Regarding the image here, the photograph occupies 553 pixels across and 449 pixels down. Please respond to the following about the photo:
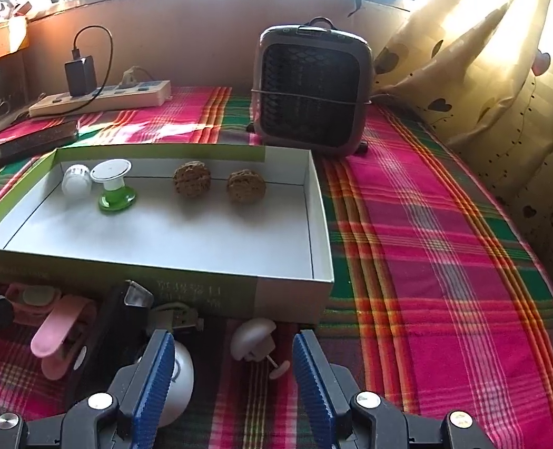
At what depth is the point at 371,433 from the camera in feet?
0.211

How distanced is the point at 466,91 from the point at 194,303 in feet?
1.933

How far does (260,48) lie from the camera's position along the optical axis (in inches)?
11.33

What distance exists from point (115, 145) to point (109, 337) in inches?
7.78

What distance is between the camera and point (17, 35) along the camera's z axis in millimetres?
411

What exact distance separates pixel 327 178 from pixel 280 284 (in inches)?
6.91

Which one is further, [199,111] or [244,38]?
[244,38]

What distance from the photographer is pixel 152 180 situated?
0.889ft

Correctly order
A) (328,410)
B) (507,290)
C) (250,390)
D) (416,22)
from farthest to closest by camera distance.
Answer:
(416,22) > (507,290) > (250,390) > (328,410)

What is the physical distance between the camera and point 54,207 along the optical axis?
234 mm

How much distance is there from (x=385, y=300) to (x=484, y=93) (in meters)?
0.547

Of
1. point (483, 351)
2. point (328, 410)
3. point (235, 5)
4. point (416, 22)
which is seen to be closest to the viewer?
point (328, 410)

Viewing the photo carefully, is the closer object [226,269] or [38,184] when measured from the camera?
[226,269]

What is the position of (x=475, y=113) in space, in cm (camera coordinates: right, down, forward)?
(38.6, -21.7, 51.2)

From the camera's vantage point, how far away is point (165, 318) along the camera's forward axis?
0.488 feet

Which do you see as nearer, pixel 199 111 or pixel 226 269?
pixel 226 269

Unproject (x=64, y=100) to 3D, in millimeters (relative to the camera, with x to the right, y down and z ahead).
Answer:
(-345, -221, 433)

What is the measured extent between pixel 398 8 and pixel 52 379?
2.242 feet

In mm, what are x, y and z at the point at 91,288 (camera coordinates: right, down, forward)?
(-103, 35, 158)

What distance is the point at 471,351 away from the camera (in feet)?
0.545

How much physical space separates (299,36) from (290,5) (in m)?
0.300

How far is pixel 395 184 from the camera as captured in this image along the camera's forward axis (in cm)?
31.3

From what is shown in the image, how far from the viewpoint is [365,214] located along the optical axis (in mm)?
264
